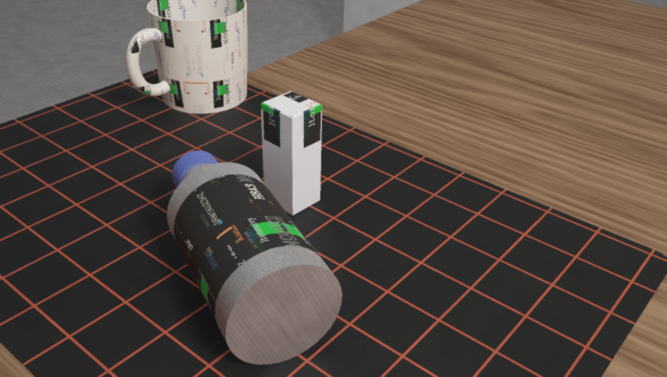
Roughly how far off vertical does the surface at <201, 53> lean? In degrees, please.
2
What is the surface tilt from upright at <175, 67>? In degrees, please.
3
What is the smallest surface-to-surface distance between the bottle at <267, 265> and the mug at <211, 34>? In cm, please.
13.5
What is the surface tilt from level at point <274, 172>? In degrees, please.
90
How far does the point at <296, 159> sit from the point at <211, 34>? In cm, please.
16.1
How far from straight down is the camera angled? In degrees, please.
57
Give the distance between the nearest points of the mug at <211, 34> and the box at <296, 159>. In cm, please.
12.5
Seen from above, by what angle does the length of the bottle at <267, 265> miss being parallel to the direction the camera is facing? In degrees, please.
28
